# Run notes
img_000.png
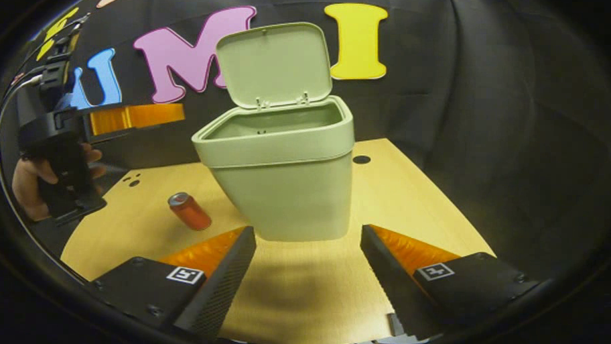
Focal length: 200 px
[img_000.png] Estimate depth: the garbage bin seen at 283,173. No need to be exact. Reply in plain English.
Its depth is about 24 centimetres.
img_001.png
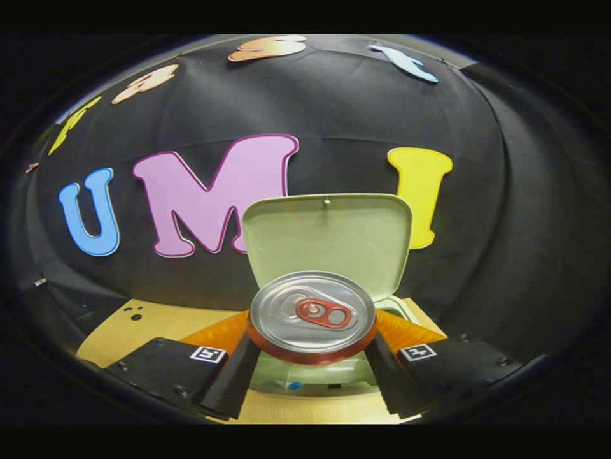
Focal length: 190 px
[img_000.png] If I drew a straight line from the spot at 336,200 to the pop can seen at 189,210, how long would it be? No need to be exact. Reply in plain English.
That's roughly 32 centimetres.
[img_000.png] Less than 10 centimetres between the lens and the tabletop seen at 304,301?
no
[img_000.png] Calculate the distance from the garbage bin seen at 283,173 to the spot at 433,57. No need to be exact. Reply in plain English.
63 centimetres or so.
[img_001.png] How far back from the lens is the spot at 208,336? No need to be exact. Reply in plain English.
About 8 centimetres from the camera.
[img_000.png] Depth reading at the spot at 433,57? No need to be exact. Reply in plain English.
It's roughly 43 centimetres from the lens.
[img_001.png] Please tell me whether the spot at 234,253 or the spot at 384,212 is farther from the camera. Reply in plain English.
It would be the spot at 234,253.
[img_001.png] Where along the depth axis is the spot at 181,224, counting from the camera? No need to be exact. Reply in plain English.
It's about 37 centimetres away.
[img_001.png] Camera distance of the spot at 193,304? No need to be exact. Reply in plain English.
I'd estimate 50 centimetres.
